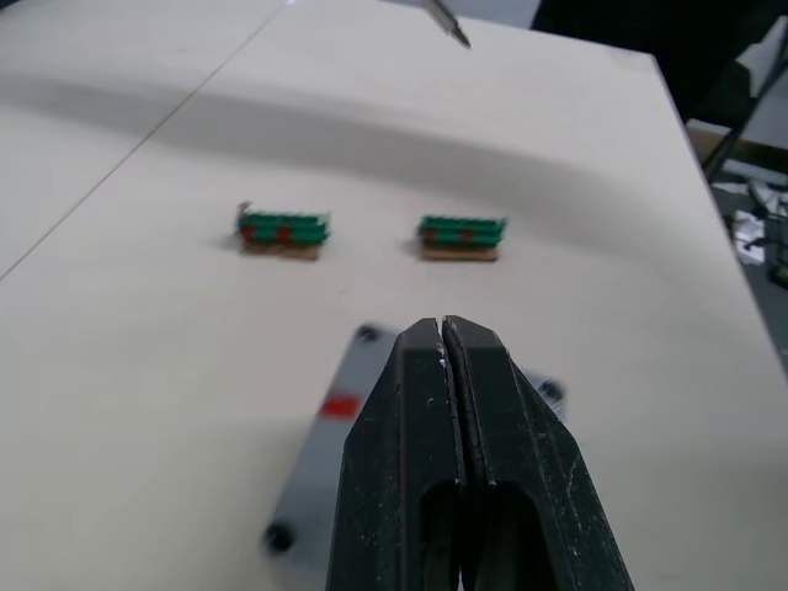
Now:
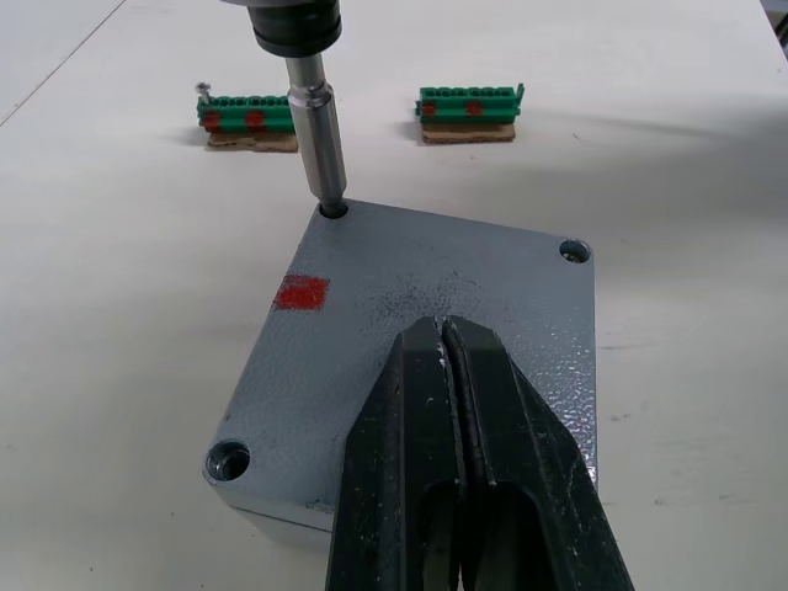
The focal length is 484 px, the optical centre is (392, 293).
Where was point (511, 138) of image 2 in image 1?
[494, 259]
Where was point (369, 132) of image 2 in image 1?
[379, 247]
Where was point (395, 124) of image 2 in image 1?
[400, 242]
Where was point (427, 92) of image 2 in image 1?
[429, 219]
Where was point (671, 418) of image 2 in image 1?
[622, 504]
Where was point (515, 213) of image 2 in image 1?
[497, 324]
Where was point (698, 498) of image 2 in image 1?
[643, 573]
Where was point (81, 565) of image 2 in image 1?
out of view
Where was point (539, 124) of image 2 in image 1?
[518, 248]
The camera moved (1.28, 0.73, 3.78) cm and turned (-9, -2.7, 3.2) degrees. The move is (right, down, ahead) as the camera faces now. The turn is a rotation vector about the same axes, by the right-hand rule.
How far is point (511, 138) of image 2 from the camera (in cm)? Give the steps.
Match in image 1: (494, 259)
Lens distortion: small
Corrected for the turn = (494, 259) rotated by (9, 2.7, -3.2) degrees = (517, 174)
Shift in y = 174 - 138 = 36 px
Pixels from centre = 174 - 293 = -119 px
Depth = (focal length * move down - pixels from centre * move ahead) / shift = (484 * 0.73 - (-119) * 3.78) / 36 = (353.32 - (-449.82)) / 36 = 803.14 / 36 = 22.3 cm
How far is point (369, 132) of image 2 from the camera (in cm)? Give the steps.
Match in image 1: (379, 247)
Lens distortion: small
Corrected for the turn = (379, 247) rotated by (9, 2.7, -3.2) degrees = (397, 169)
Shift in y = 169 - 132 = 37 px
Pixels from centre = 169 - 293 = -124 px
Depth = (focal length * move down - pixels from centre * move ahead) / shift = (484 * 0.73 - (-124) * 3.78) / 37 = (353.32 - (-468.72)) / 37 = 822.04 / 37 = 22.2 cm
